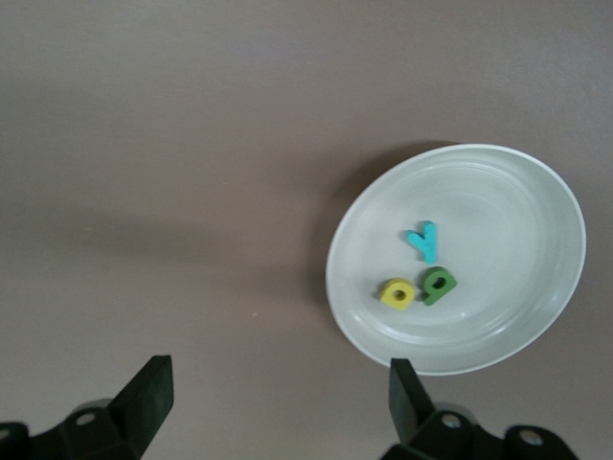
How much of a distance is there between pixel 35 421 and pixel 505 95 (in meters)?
0.51

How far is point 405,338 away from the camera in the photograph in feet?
1.08

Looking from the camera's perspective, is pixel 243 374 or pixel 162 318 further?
pixel 243 374

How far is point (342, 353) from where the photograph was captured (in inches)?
13.35

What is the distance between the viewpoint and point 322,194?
0.935 feet

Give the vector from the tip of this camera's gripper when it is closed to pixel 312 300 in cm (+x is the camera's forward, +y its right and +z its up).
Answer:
(15.5, 1.4, 0.1)

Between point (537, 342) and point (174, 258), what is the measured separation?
0.33 meters

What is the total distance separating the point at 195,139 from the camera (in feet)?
0.88

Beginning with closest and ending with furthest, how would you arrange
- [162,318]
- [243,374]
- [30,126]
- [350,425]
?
[30,126]
[162,318]
[243,374]
[350,425]

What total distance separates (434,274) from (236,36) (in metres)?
0.23

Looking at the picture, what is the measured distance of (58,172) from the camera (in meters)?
0.28

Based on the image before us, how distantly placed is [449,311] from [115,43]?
32.9 cm

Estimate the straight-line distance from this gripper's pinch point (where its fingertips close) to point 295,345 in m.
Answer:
0.18

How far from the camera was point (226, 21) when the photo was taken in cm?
24.3

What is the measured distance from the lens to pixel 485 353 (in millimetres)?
320

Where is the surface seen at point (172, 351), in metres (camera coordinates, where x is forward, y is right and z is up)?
(0.336, -0.124, -0.109)

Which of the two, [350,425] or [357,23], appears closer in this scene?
[357,23]

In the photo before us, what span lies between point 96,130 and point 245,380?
24.8 centimetres

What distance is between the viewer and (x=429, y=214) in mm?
287

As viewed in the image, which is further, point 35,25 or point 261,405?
point 261,405

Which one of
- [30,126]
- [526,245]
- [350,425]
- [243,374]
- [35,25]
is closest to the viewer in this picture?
[35,25]

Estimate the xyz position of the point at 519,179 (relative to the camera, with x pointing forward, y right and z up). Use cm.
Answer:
(27.1, 15.5, 3.8)

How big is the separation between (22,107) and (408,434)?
0.31 m

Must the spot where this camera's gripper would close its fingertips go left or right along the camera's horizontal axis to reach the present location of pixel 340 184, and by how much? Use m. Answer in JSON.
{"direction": "right", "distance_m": 0.035}

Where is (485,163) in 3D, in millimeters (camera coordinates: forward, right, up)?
(266, 127, 49)

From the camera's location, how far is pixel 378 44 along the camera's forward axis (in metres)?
0.25

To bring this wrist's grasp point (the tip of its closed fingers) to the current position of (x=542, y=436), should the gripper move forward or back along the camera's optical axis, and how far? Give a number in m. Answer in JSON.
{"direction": "back", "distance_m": 0.070}
